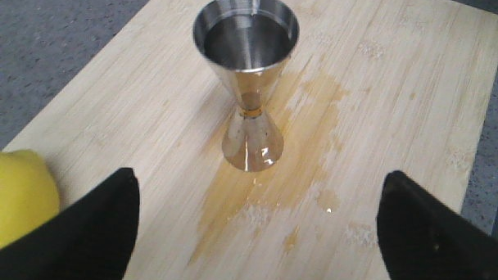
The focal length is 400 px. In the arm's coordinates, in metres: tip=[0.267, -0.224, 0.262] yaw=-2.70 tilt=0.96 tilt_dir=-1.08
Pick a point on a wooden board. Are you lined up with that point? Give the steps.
Wooden board: pixel (382, 91)
Going straight down, the gripper lands at: (265, 277)
Offset right in the picture ~ 0.084 m
Offset up in the picture ~ 0.124 m
Picture right, in the arm's axes = (cos(yaw), sin(yaw)) = (cos(-2.70), sin(-2.70)) = (-0.904, -0.427)
Picture up, in the arm's axes = (-sin(yaw), cos(yaw)) = (0.427, -0.904)
Move = offset right * picture right + offset up * picture up = 0.084 * (-0.904, -0.427) + 0.124 * (0.427, -0.904) = (-0.023, -0.148) m
New position = tip + move = (0.267, -0.224) + (-0.023, -0.148) = (0.244, -0.372) m
Length of the move = sqrt((-0.023)**2 + (-0.148)**2) = 0.150 m
Lined up (within 0.02 m)? 0.150 >= 0.02, so no
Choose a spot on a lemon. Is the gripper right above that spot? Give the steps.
Lemon: pixel (29, 201)
Going straight down, the gripper lands at: (265, 277)
Offset right in the picture ~ -0.116 m
Offset up in the picture ~ 0.025 m
Picture right, in the arm's axes = (cos(yaw), sin(yaw)) = (cos(-2.70), sin(-2.70)) = (-0.904, -0.427)
Picture up, in the arm's axes = (-sin(yaw), cos(yaw)) = (0.427, -0.904)
Move = offset right * picture right + offset up * picture up = -0.116 * (-0.904, -0.427) + 0.025 * (0.427, -0.904) = (0.116, 0.027) m
New position = tip + move = (0.267, -0.224) + (0.116, 0.027) = (0.383, -0.197) m
Length of the move = sqrt(0.116**2 + 0.027**2) = 0.119 m
Lined up (within 0.02 m)? 0.119 >= 0.02, so no
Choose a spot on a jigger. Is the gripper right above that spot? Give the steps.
Jigger: pixel (246, 30)
Going straight down, the gripper lands at: (265, 277)
Offset right in the picture ~ -0.009 m
Offset up in the picture ~ 0.088 m
Picture right, in the arm's axes = (cos(yaw), sin(yaw)) = (cos(-2.70), sin(-2.70)) = (-0.904, -0.427)
Picture up, in the arm's axes = (-sin(yaw), cos(yaw)) = (0.427, -0.904)
Move = offset right * picture right + offset up * picture up = -0.009 * (-0.904, -0.427) + 0.088 * (0.427, -0.904) = (0.046, -0.076) m
New position = tip + move = (0.267, -0.224) + (0.046, -0.076) = (0.313, -0.300) m
Length of the move = sqrt(0.046**2 + (-0.076)**2) = 0.089 m
Lined up (within 0.02 m)? 0.089 >= 0.02, so no
